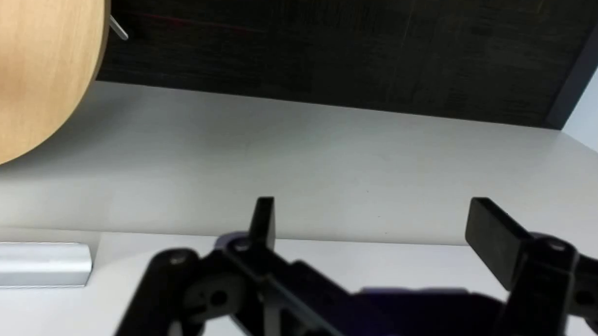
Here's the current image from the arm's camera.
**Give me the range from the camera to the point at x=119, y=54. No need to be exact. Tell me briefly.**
Around 119 cm.

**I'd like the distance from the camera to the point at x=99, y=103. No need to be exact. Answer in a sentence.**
The camera is 100 cm from the point at x=99, y=103.

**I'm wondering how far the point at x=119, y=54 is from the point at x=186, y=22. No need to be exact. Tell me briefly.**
Approximately 25 cm.

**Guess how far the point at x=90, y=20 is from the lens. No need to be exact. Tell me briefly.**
55 cm from the camera.

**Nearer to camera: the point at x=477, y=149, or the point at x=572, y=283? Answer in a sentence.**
The closer one is the point at x=572, y=283.

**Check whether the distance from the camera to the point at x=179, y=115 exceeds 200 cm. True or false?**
false

